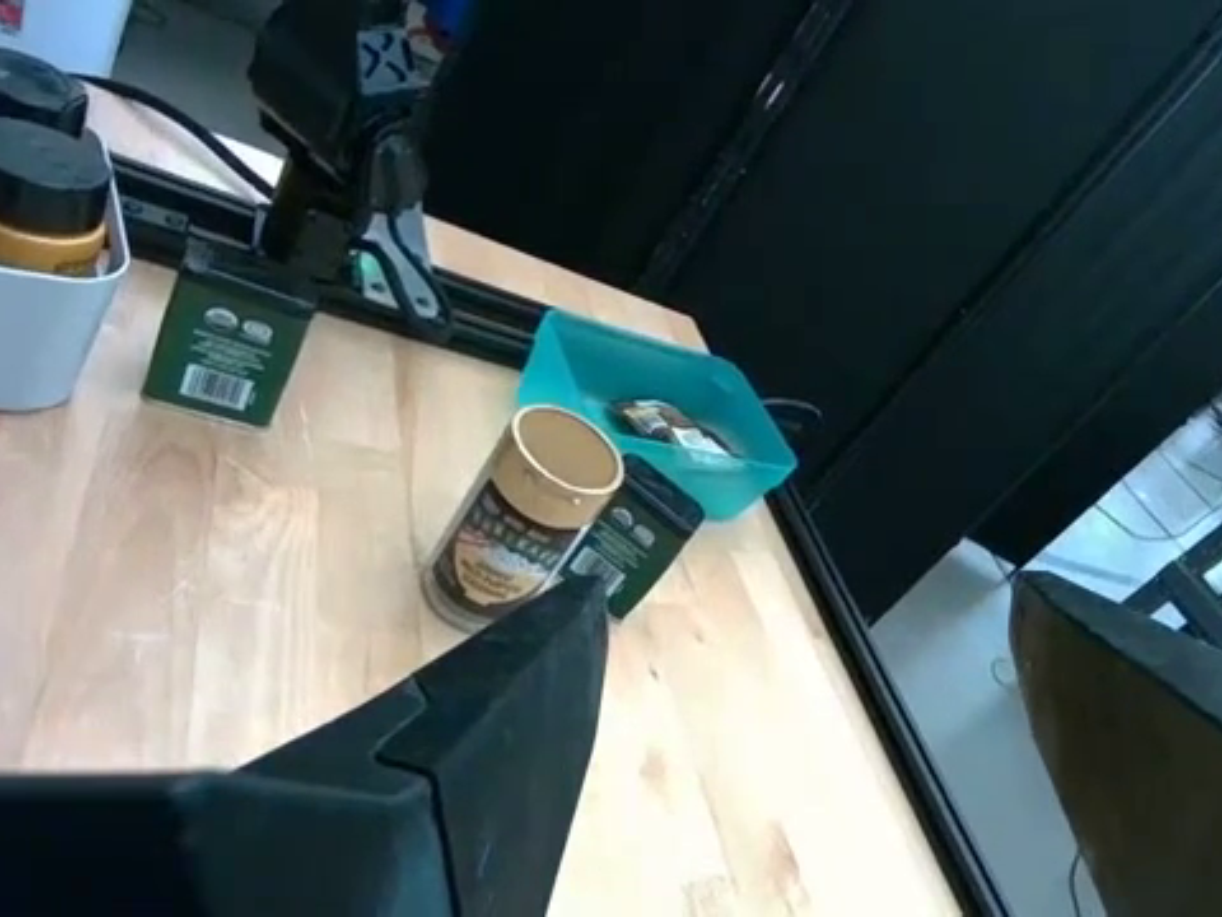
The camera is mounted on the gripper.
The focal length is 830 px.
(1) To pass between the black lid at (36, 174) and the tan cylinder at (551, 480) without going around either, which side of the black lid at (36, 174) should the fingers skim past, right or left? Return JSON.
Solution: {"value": "right"}
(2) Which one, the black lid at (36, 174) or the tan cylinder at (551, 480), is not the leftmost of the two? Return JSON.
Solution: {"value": "the tan cylinder"}
